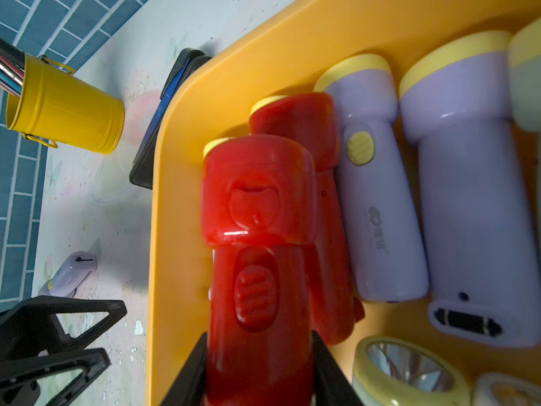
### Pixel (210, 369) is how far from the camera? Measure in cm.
6.9

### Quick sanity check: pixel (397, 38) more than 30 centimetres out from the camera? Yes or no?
no

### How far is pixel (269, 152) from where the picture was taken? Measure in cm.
7.5

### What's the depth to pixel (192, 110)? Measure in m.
0.172

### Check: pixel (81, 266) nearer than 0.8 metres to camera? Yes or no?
yes

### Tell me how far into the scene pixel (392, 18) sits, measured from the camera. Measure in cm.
12.0

